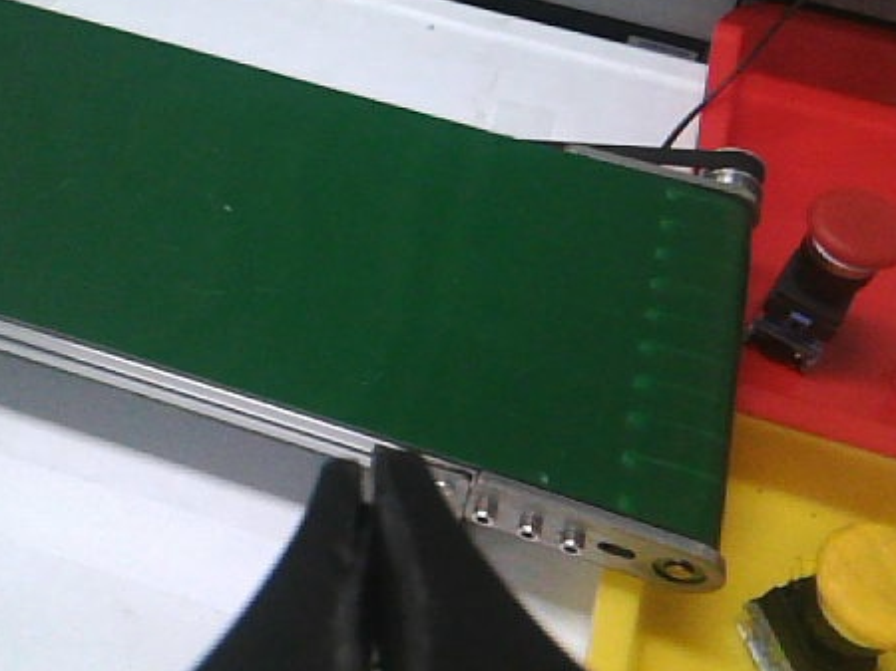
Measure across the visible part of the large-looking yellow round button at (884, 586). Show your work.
True size ≈ 3.6 cm
Endpoints: (884, 526), (884, 650)
Size in the image = 650 - 526 = 124 px
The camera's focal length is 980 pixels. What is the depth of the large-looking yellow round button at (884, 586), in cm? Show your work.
Depth = focal length · true size / size in the image = 980 · 3.6 / 124 = 28.5 cm
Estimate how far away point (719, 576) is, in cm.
30.1
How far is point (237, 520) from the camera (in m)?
0.368
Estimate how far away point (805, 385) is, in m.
0.412
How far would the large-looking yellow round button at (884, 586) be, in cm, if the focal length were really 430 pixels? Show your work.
Depth = focal length · true size / size in the image = 430 · 3.6 / 124 = 12.5 cm
